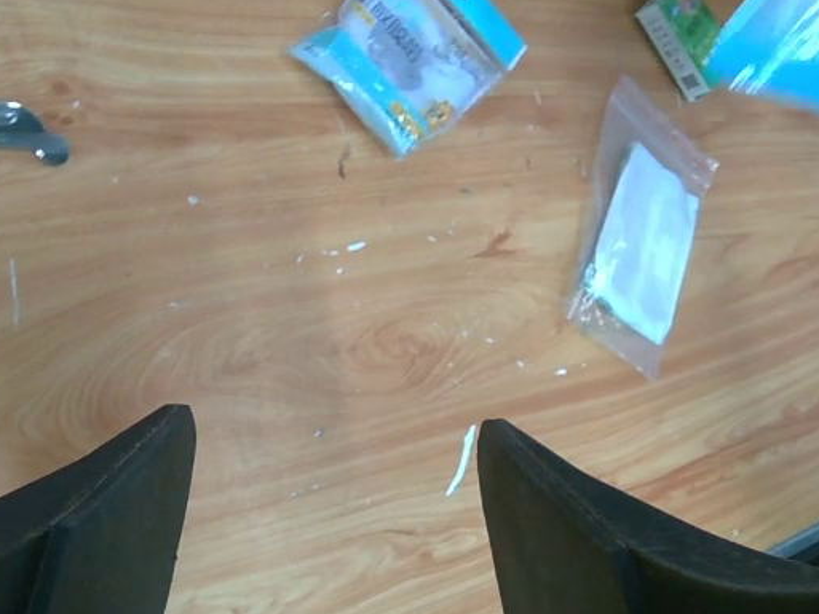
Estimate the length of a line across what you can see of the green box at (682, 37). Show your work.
Physical size ≈ 3.5 cm
Edge pixels: (657, 53), (715, 18)
Size in pixels = sqrt((715 - 657)^2 + (53 - 18)^2) = 68 px
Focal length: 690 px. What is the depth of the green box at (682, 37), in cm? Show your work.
Distance = focal length * physical size / size in pixels = 690 * 3.5 / 68 = 35.5 cm
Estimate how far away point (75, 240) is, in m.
0.238
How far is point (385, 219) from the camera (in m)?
0.294
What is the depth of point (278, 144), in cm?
27.3
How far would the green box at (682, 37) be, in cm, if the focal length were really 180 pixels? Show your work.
Distance = focal length * physical size / size in pixels = 180 * 3.5 / 68 = 9.3 cm
